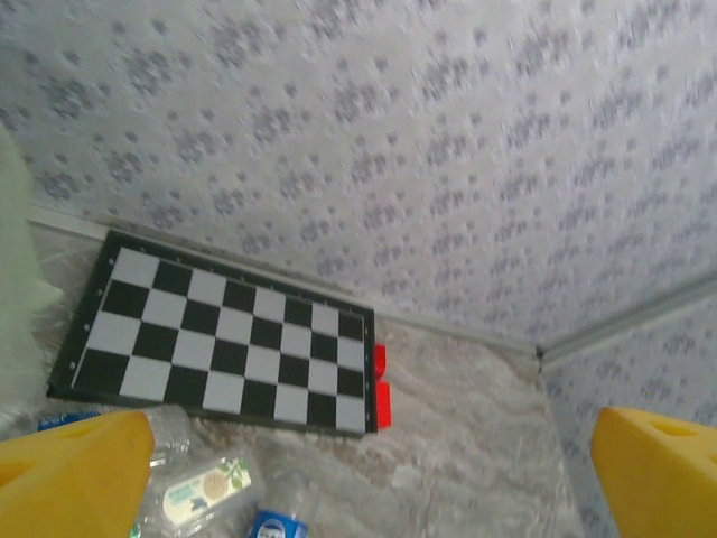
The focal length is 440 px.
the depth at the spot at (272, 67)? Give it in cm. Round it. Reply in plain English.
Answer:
The spot at (272, 67) is at a depth of 39 cm.
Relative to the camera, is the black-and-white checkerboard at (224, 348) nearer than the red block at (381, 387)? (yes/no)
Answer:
Yes
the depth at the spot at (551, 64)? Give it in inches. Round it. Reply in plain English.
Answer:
Looking through the camera, the spot at (551, 64) is about 16 in away.
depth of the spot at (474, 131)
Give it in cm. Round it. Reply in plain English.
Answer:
The spot at (474, 131) has a depth from the camera of 46 cm.
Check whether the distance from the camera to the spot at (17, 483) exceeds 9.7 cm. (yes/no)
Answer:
No
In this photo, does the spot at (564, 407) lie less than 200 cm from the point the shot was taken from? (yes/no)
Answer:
Yes
